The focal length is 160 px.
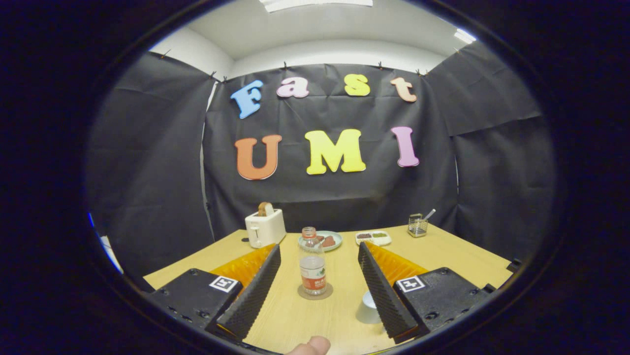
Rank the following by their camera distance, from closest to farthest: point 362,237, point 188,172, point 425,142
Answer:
point 362,237, point 188,172, point 425,142

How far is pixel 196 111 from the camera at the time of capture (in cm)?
81.0

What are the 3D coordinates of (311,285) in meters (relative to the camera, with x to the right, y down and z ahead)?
(-0.020, 0.276, 0.309)

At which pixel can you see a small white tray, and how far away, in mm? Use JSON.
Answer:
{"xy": [373, 238], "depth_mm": 665}

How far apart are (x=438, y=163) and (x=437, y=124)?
36.3cm

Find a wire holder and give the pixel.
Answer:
[417, 225]

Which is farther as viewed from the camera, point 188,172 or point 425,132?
point 425,132

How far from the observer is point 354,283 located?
0.36m

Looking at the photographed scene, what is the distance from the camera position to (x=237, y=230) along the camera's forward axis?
93.1cm

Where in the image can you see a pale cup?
(368,307)

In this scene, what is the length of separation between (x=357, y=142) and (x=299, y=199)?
0.52 m

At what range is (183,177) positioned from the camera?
2.450 feet

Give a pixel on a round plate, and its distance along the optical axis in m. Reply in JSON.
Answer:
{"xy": [337, 238], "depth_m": 0.693}

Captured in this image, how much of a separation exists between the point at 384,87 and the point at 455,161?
0.84m

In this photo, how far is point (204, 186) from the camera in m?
0.92

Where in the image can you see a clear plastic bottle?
[312, 266]

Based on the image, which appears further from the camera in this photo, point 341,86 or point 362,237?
point 341,86

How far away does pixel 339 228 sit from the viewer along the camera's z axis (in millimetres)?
903

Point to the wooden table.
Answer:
[457,256]

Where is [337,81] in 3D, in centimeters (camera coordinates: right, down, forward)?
(13.4, -86.0, 95.5)

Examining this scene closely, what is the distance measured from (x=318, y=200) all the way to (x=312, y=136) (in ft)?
1.44

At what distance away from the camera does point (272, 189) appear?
0.92 m

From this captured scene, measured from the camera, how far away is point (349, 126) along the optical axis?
37.35 inches
